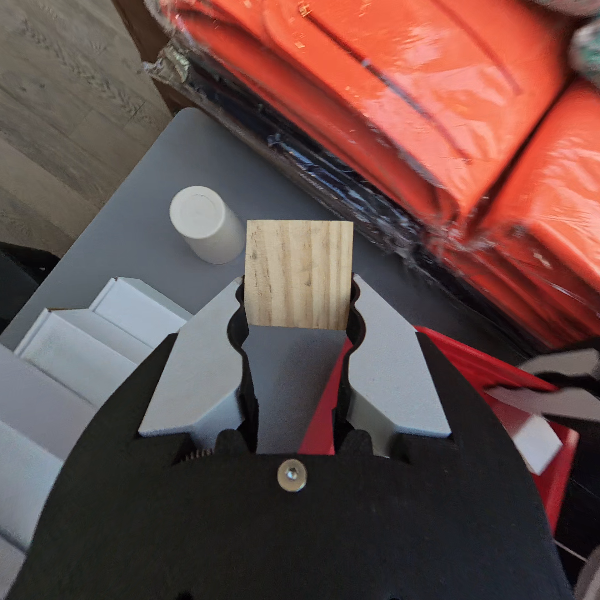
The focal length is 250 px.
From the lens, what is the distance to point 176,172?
1.222ft

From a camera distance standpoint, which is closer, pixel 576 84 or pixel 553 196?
pixel 553 196

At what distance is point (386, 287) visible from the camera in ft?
1.288

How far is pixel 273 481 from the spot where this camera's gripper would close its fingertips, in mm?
115

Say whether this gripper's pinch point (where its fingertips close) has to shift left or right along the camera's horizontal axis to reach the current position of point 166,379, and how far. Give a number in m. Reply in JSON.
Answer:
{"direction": "left", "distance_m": 0.039}

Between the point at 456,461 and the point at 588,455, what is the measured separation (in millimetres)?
488

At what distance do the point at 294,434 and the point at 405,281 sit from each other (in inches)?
11.35

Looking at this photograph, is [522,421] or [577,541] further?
[577,541]

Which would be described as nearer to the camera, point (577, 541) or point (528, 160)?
point (528, 160)

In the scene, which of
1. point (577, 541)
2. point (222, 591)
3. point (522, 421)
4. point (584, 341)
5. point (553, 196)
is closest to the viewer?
point (222, 591)

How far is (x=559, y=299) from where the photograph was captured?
10.00 inches

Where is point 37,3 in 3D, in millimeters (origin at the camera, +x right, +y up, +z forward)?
(-1129, 1276, 1084)

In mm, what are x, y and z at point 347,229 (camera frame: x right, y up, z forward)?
(21, 31, 111)

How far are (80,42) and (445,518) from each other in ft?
6.018

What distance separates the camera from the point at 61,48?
42.61 inches

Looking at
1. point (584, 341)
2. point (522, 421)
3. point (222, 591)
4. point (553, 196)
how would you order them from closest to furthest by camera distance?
point (222, 591), point (553, 196), point (584, 341), point (522, 421)

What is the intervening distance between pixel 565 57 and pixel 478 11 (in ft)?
0.332

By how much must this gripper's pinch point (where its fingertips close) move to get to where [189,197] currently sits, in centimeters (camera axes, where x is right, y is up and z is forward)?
(-12.2, 9.9, 12.7)

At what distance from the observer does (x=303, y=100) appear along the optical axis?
0.747 feet

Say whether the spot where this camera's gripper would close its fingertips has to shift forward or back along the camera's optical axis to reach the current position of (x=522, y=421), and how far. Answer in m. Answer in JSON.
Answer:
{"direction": "forward", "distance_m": 0.127}

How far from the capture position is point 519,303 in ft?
0.962

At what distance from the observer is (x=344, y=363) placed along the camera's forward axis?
0.080 meters

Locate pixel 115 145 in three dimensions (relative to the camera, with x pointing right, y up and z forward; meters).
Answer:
(-0.792, 0.662, 1.081)

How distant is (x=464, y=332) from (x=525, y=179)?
0.247m

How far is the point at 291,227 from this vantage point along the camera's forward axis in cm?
11.1

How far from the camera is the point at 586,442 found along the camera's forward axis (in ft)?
1.138

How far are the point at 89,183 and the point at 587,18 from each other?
4.738 ft
